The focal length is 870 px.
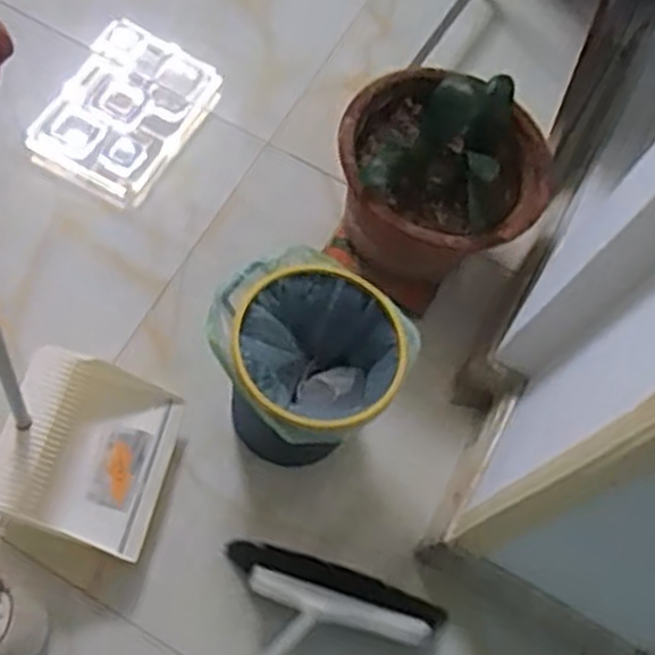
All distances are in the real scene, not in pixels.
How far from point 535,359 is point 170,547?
1.990 feet

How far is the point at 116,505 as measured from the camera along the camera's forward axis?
1.214m

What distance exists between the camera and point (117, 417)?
1262 millimetres

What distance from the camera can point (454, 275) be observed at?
1.513 meters

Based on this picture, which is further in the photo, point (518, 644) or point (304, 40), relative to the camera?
point (304, 40)

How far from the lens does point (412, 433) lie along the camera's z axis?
1.378 m

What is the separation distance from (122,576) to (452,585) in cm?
47.4

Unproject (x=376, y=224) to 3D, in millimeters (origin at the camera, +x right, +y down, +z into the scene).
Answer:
(82, -182, 1535)

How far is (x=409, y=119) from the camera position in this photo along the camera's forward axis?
4.643 ft

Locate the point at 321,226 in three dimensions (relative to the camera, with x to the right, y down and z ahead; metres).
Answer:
(-0.013, -0.186, 1.591)

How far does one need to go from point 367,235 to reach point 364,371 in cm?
38.0

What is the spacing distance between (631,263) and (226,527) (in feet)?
2.212

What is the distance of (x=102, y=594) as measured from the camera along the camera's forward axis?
1195 millimetres

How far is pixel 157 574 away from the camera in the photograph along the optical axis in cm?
122.5

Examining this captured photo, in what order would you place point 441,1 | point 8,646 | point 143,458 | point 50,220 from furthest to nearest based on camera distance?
point 441,1 → point 50,220 → point 143,458 → point 8,646

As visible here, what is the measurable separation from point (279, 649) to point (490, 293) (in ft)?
2.215

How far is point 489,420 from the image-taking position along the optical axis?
135.9 centimetres

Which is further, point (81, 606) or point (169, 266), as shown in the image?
point (169, 266)

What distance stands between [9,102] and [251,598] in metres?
1.032

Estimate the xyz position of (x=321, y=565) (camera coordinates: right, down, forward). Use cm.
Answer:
(-1.2, 34.8, 129.0)

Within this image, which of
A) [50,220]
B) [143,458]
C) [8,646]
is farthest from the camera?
[50,220]

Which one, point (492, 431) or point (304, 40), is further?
point (304, 40)

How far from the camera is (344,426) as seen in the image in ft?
3.618
